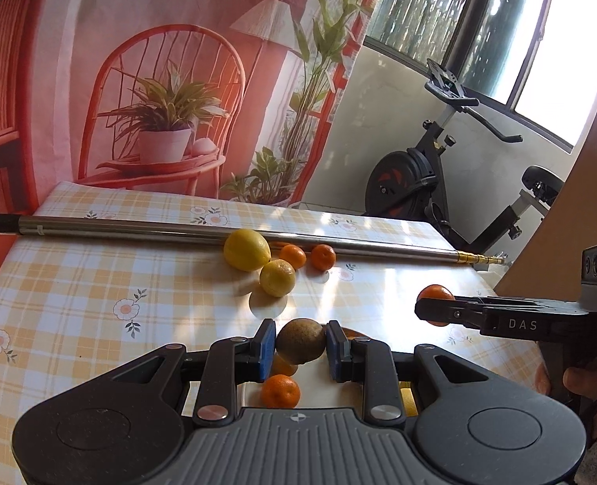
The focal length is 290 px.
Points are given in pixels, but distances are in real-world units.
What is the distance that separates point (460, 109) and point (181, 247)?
1291mm

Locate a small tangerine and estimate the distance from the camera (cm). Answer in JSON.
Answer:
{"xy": [281, 390], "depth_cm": 23.3}

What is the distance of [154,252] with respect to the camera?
36.7 centimetres

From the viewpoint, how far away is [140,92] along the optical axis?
484mm

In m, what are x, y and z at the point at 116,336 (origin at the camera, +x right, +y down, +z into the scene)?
(-0.189, 0.094, 0.250)

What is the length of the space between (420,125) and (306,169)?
2.991ft

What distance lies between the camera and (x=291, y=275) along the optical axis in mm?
365

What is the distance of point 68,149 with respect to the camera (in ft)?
1.406

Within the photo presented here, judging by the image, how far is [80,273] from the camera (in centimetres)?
29.0

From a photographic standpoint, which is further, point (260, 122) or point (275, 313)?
point (260, 122)

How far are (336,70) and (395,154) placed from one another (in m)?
0.657

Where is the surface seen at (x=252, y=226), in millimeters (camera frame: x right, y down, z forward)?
(-78, -27, 494)

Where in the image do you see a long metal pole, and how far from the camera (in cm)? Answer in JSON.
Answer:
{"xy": [147, 229], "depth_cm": 36.6}

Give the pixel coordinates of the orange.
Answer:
(436, 294)

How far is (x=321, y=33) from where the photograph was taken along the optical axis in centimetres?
74.6

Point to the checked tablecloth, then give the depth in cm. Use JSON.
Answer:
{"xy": [88, 297], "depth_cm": 27.0}

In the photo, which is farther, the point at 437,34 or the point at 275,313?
the point at 437,34

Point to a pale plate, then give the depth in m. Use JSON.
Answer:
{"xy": [324, 396], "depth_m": 0.272}

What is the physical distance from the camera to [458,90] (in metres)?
1.140

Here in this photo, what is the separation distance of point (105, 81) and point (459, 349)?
0.783m

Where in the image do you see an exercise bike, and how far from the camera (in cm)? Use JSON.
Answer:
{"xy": [422, 180], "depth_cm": 123.6}

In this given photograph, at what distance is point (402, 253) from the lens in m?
0.541
